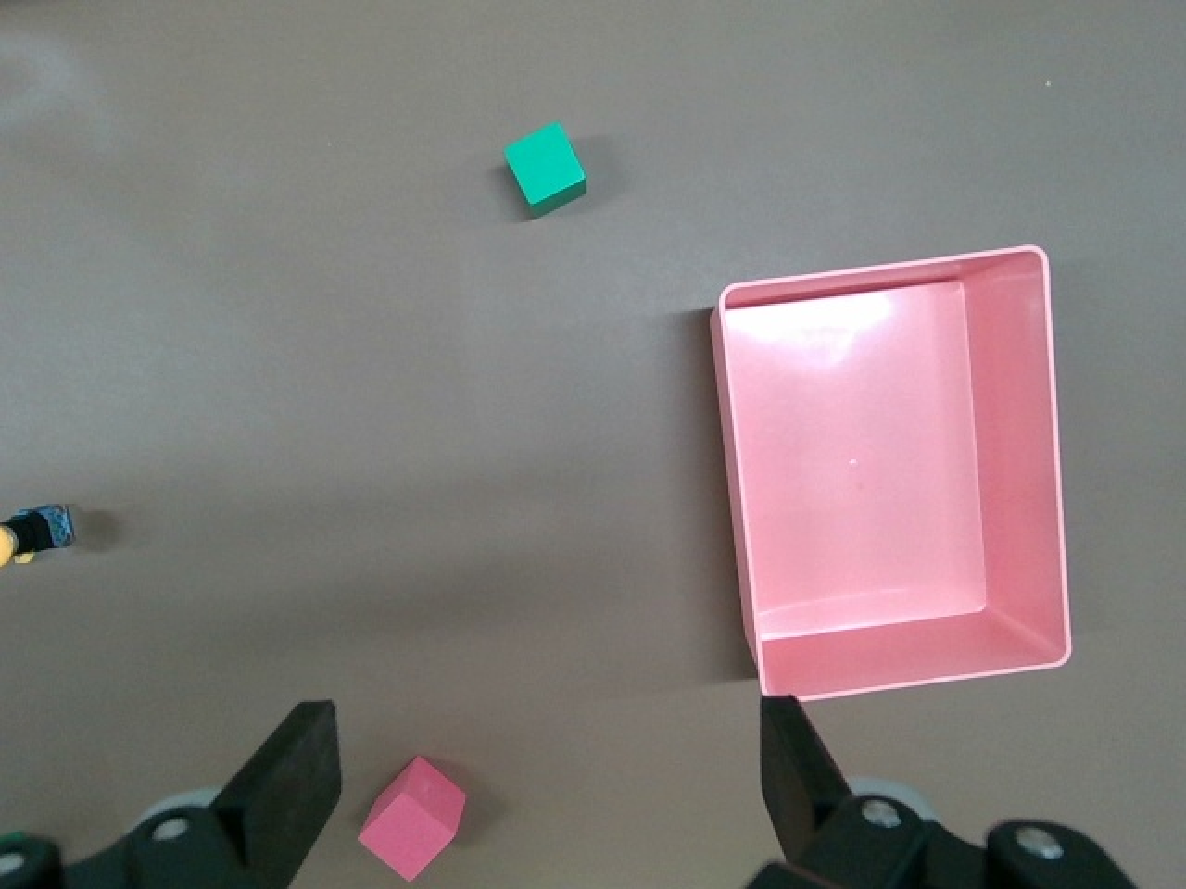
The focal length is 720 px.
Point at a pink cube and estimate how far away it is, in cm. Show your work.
Position in the image: (414, 819)
Edges: (384, 793), (445, 844)
Apparent size = √((445 − 384)² + (844 − 793)²) = 80 px
Real size ≈ 6.8 cm
Distance from the camera = focal length × real size / apparent size = 720 × 6.8 / 80 = 61.2 cm
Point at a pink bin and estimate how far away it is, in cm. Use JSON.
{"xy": [892, 415], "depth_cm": 62.7}
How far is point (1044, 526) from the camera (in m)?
0.564
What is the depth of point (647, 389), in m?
0.621
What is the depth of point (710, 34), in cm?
58.6
